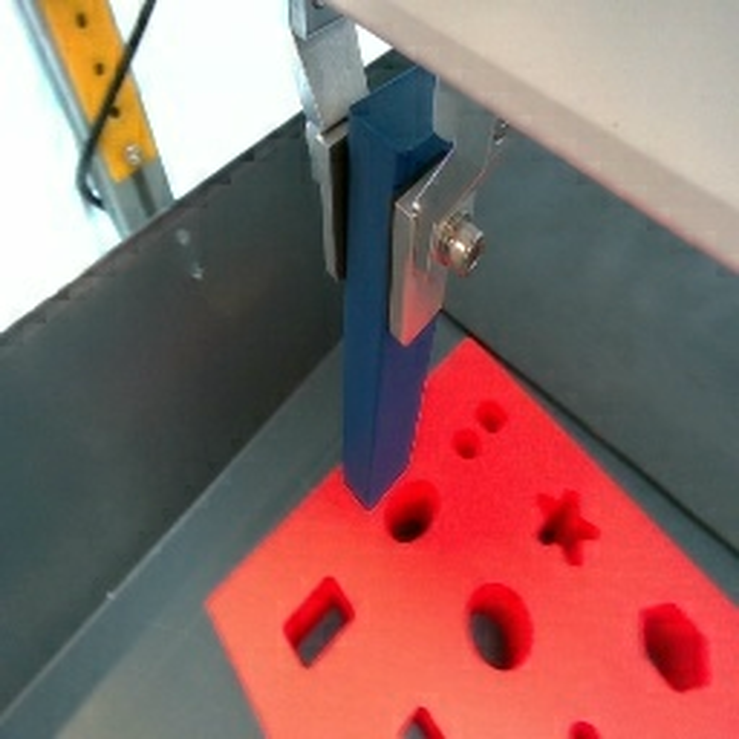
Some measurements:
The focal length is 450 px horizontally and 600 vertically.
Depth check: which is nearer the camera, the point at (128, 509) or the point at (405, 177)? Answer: The point at (405, 177) is closer.
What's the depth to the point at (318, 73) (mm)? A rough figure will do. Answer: Looks like 120 mm.
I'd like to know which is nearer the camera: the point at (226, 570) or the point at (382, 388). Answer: The point at (382, 388), I think.
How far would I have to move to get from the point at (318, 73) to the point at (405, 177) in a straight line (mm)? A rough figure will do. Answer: Best guess: 31 mm.
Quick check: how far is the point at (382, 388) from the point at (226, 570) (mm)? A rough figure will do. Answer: Roughly 200 mm in a straight line.
